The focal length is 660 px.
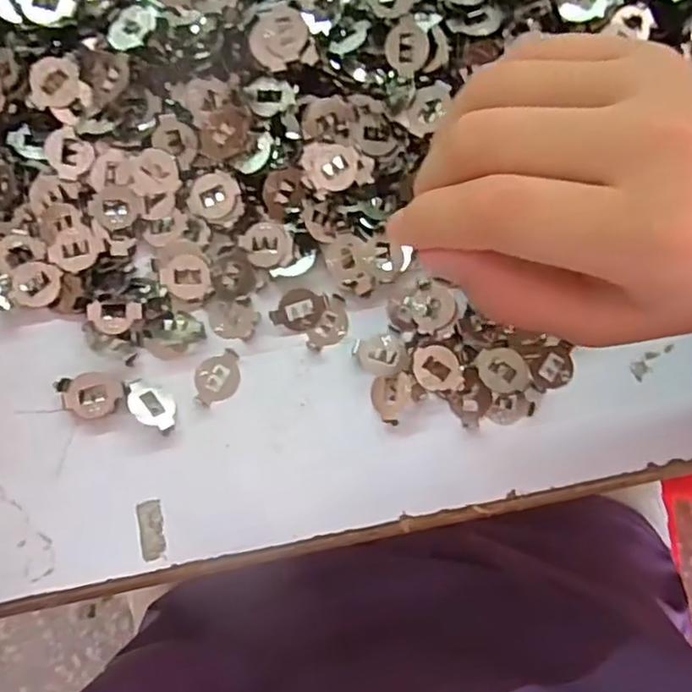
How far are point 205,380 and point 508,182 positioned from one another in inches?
5.60

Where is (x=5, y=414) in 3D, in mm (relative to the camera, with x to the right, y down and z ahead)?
(-125, 25, 242)

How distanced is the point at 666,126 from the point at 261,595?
1.133ft

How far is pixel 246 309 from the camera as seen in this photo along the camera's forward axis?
0.252m

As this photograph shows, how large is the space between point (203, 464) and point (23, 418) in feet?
0.225

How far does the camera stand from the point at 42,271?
24.9 cm

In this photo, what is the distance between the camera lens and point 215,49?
9.69 inches

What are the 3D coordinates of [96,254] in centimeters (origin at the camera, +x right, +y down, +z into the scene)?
(-9.3, -3.4, 24.6)

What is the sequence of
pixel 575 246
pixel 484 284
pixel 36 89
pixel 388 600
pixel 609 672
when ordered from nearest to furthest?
1. pixel 575 246
2. pixel 484 284
3. pixel 36 89
4. pixel 609 672
5. pixel 388 600

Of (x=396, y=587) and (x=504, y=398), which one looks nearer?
(x=504, y=398)

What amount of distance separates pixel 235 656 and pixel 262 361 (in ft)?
0.674

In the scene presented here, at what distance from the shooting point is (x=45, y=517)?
0.766 feet

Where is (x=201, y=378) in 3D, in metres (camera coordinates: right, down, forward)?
(-0.054, 0.012, 0.246)

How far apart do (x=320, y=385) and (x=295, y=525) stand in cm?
5.1

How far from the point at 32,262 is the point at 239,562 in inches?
5.36

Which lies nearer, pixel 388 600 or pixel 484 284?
pixel 484 284

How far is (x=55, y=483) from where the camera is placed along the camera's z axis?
236 millimetres

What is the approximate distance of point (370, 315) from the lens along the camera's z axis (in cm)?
25.3

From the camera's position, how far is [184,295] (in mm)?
250

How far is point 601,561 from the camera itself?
419 millimetres

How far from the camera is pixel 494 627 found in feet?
1.195

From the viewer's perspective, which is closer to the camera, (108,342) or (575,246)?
(575,246)

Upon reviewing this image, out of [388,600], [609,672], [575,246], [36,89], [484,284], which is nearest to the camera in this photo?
[575,246]
